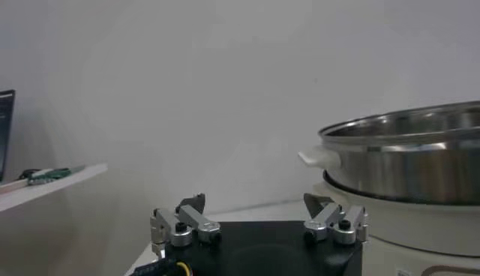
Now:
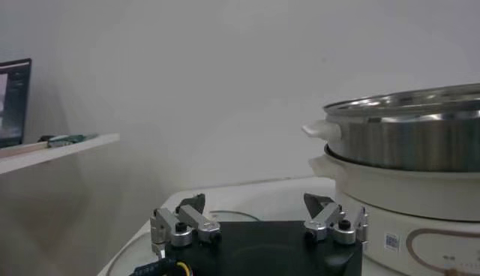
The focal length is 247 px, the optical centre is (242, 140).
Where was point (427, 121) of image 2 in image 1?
[430, 150]
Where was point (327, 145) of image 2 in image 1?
[325, 172]
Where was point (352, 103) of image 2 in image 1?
[348, 124]
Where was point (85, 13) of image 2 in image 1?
[72, 42]
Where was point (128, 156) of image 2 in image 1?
[118, 186]
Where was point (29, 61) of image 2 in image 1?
[12, 92]
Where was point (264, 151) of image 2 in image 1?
[259, 175]
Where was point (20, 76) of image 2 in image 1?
[2, 109]
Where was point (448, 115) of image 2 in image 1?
[453, 144]
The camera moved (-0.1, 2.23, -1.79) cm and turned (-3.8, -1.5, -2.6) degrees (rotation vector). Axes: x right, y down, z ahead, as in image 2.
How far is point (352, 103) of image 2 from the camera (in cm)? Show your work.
Same point in image 1: (348, 124)
Lens distortion: small
Without the rotation = (348, 124) rotated by (3.8, 1.5, 2.6) degrees = (357, 112)
Shift in y = 112 - 103 = 9 px, too small to triangulate
Depth ≈ 47.2 cm
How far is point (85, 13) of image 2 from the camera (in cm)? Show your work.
Same point in image 1: (72, 42)
Lens distortion: small
Without the rotation = (72, 42) rotated by (3.8, 1.5, 2.6) degrees = (81, 17)
Shift in x = 81 - 85 = -4 px, too small to triangulate
Depth ≈ 68.5 cm
